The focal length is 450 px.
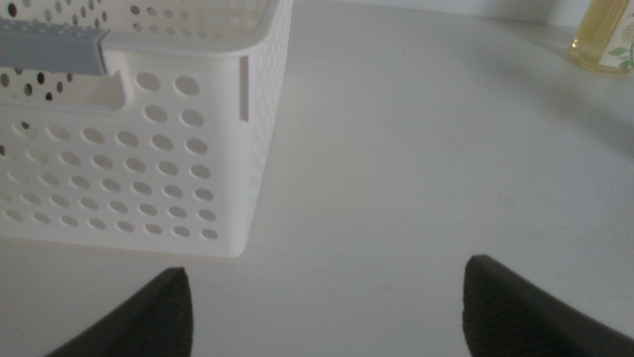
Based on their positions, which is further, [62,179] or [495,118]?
[495,118]

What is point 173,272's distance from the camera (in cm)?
11.1

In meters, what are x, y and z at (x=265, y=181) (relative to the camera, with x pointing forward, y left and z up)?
(0.303, 0.034, -0.002)

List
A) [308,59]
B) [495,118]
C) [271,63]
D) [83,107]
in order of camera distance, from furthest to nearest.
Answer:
[308,59] → [495,118] → [271,63] → [83,107]

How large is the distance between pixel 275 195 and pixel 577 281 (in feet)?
0.614

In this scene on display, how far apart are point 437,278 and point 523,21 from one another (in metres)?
0.454

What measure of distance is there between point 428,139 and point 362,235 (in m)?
0.124

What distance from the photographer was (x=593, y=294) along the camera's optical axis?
0.256 m

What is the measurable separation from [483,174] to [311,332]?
0.184 meters

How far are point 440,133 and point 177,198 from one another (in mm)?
226

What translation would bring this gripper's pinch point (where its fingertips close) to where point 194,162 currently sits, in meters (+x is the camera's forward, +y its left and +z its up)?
(0.087, 0.060, 0.039)

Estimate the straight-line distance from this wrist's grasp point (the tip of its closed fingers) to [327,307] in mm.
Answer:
119

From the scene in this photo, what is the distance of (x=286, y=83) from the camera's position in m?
0.404

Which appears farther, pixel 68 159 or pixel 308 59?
pixel 308 59

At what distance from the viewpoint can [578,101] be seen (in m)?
0.429

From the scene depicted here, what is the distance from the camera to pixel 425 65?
0.458 meters

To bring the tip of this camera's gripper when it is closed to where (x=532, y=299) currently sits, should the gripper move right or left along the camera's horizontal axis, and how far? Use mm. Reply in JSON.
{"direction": "right", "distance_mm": 39}

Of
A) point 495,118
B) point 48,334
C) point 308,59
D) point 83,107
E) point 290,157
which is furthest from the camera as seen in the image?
point 308,59

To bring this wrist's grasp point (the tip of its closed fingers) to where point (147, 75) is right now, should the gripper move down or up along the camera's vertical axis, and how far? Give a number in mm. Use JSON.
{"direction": "up", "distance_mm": 72}

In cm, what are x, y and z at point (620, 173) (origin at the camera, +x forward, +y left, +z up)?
(34.6, -23.4, 0.4)

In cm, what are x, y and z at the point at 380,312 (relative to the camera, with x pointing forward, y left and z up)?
(23.4, -3.3, -7.0)

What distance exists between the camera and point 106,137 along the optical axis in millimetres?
196

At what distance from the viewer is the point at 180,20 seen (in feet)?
1.291

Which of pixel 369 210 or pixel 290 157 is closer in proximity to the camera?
pixel 369 210

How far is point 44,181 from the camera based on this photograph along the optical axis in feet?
0.722

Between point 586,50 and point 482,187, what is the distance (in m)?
0.277

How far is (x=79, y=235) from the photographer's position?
0.251 m
